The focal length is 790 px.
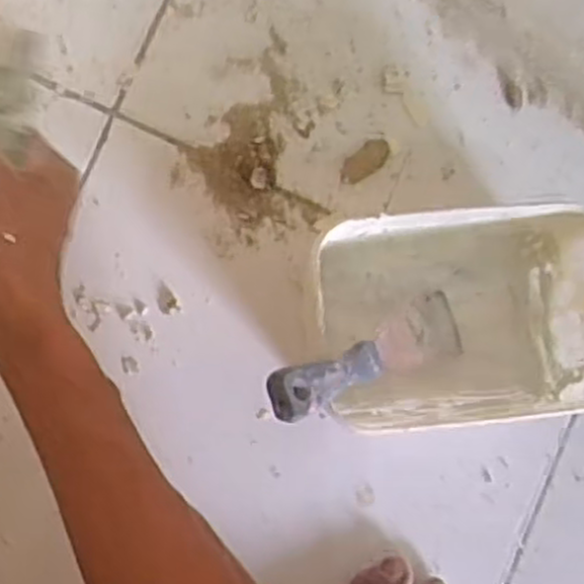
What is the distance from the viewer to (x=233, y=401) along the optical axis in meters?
0.561

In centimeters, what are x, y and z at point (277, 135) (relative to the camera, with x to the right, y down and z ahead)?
(-1.2, -11.2, 59.2)

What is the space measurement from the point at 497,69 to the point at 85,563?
0.476m

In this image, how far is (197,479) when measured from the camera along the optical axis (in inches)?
21.57

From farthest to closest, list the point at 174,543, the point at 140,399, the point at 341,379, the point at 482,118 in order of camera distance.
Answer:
the point at 482,118
the point at 140,399
the point at 341,379
the point at 174,543

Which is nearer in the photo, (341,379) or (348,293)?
(341,379)

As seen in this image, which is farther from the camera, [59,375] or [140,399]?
[140,399]

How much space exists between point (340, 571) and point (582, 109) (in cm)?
39.4

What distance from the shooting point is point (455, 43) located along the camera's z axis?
2.060 feet

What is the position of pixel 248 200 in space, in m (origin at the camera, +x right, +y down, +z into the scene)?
(-0.032, -0.066, 0.585)

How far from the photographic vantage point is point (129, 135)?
57.8 cm

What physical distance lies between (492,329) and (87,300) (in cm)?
29.7

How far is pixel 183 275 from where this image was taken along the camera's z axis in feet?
1.867

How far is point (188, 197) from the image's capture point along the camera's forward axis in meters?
0.579

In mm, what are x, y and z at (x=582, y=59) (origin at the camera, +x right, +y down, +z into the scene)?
(208, -165, 606)

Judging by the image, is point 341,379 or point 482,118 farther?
point 482,118

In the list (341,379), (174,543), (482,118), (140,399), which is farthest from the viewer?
(482,118)

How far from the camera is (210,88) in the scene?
23.26 inches

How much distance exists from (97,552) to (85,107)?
0.339 meters

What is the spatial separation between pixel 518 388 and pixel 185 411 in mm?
245

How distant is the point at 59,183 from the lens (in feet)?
1.297

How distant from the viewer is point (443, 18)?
0.630 m
